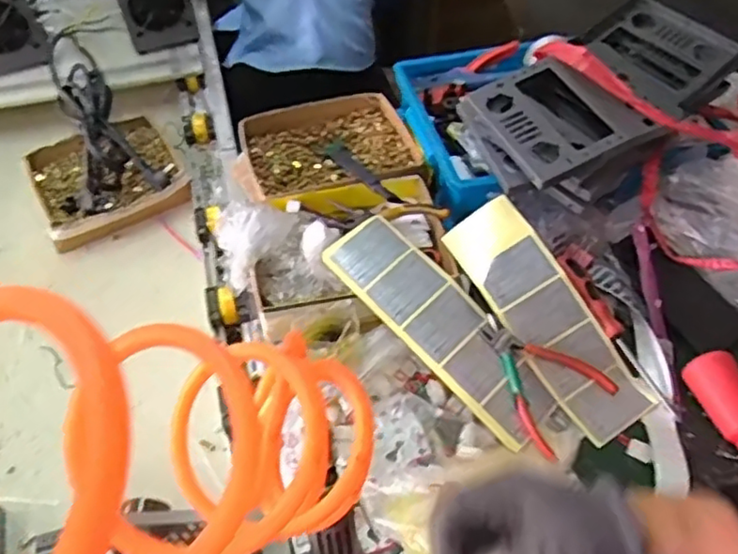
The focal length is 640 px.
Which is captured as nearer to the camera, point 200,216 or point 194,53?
point 200,216

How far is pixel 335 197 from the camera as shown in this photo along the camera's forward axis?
2.575ft

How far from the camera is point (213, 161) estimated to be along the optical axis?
955 mm

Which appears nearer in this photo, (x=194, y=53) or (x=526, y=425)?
(x=526, y=425)

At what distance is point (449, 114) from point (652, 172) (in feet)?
0.86

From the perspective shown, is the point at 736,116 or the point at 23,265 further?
the point at 23,265

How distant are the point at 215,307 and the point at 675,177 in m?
0.58

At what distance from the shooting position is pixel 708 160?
2.465 feet

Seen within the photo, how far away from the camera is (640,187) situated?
0.78m

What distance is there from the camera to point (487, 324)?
67.1 cm

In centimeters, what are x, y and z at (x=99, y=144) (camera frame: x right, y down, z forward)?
(-40.2, -19.8, 95.6)

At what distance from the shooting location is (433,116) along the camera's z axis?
86.1 cm

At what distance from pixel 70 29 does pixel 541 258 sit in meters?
0.92

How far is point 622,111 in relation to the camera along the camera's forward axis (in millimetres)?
694

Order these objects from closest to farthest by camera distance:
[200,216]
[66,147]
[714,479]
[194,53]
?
[714,479], [200,216], [66,147], [194,53]

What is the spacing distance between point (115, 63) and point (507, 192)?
72.5 cm

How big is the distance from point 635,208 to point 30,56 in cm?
95.9

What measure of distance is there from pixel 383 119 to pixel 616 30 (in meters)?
0.32

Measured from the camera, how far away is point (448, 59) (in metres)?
0.90

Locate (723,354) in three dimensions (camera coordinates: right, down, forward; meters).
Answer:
(0.357, 0.078, 0.648)

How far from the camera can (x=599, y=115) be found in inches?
27.99

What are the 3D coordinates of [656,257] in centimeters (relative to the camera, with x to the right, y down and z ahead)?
(32.9, -2.2, 73.4)

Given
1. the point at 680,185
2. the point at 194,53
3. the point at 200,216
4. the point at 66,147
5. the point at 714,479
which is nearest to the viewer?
the point at 714,479
